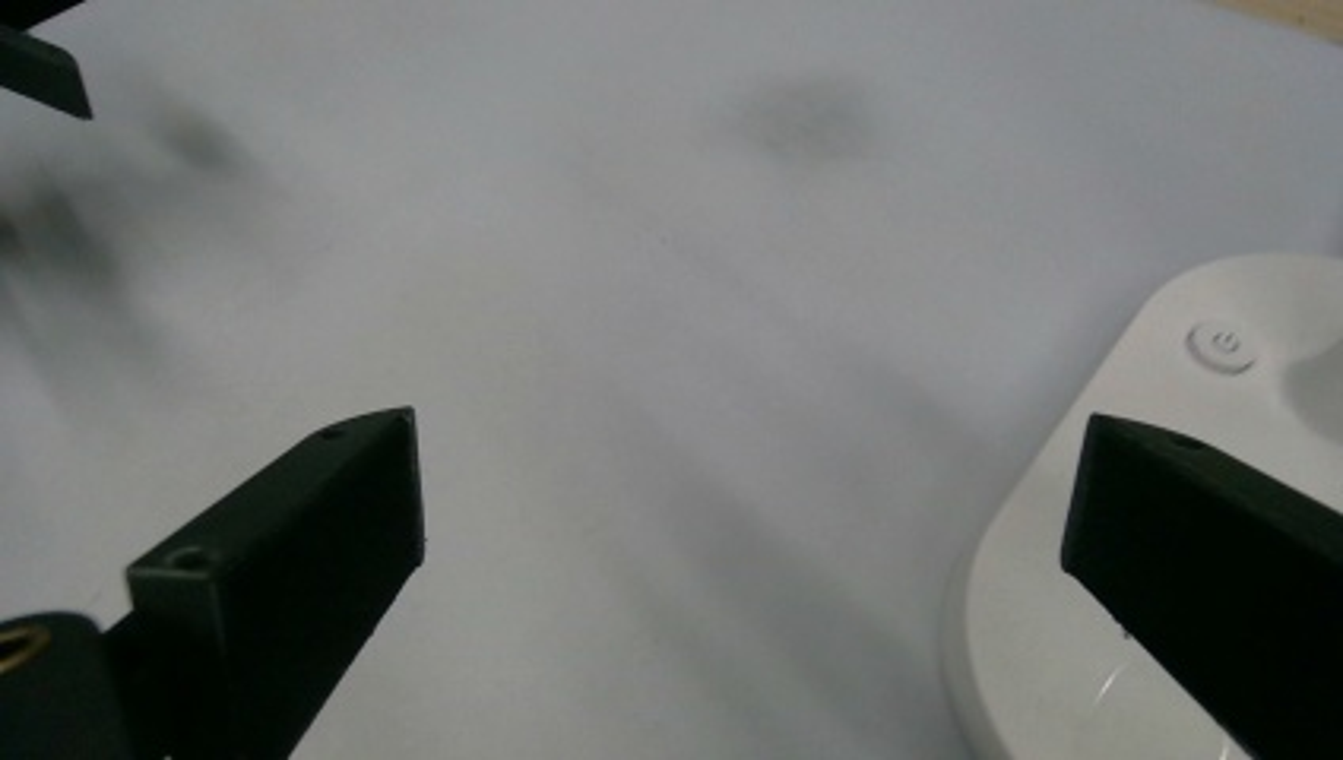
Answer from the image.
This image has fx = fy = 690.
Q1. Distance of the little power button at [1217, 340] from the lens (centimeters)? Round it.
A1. approx. 19 cm

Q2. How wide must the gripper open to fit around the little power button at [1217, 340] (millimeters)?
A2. approx. 17 mm

